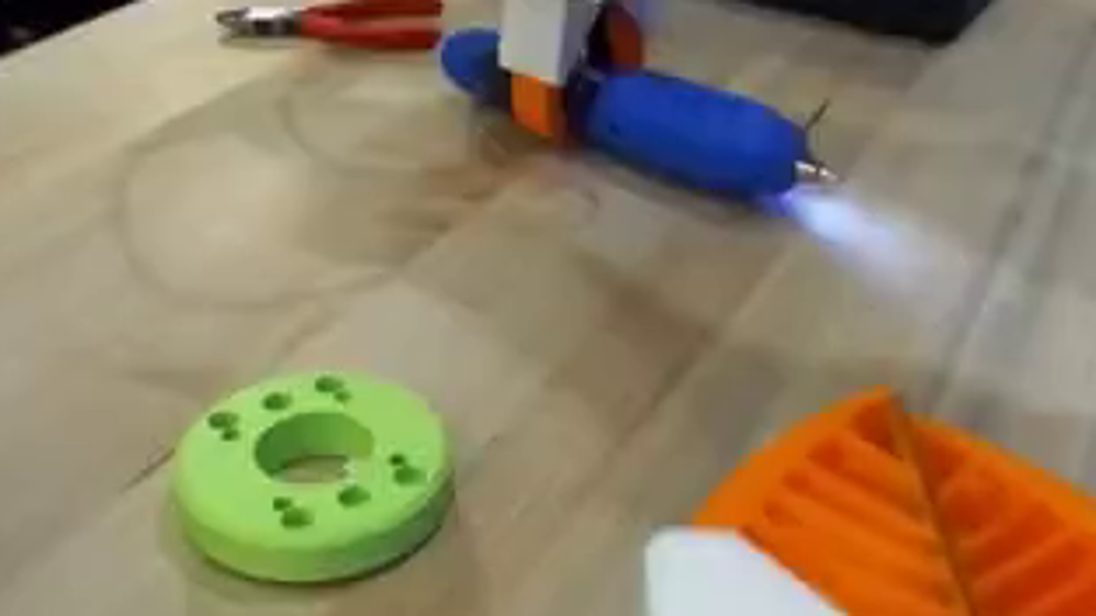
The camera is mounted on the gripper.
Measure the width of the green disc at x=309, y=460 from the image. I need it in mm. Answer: approximately 86 mm
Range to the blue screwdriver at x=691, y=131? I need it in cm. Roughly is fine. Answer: approximately 59 cm
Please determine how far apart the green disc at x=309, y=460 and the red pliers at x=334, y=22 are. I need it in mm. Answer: approximately 399 mm
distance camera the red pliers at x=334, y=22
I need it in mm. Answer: approximately 748 mm
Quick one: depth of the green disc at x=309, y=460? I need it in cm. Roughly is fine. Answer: approximately 43 cm
